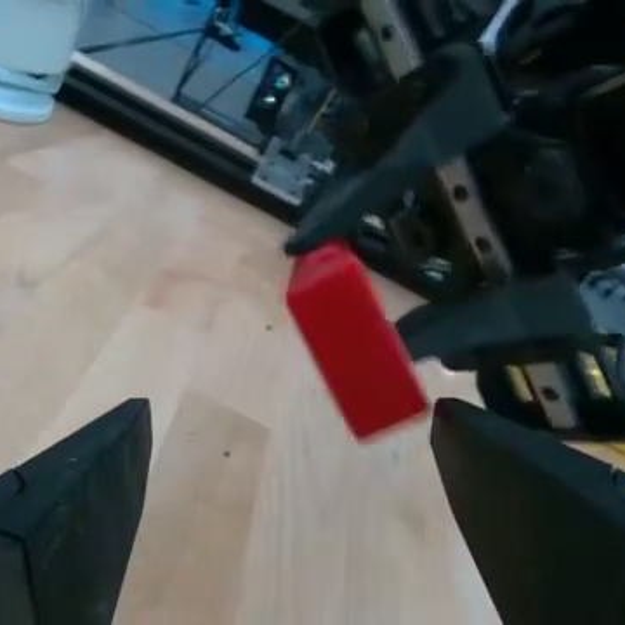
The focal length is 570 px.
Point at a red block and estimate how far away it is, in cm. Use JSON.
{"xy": [349, 335], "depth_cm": 10.4}
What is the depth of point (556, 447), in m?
0.082
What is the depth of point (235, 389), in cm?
30.2
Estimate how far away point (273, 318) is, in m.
0.379
